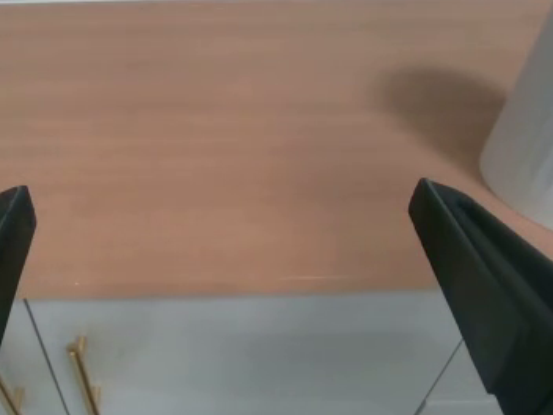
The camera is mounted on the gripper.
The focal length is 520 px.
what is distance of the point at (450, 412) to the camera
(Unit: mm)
Approximately 601 mm.

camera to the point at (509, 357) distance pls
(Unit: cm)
Approximately 10.0 cm.

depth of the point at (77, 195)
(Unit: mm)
Approximately 403 mm.

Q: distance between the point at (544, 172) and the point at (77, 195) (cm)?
Approximately 36.3 cm.

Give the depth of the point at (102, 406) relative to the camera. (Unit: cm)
Approximately 47.3 cm.

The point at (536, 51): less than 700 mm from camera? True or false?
True.

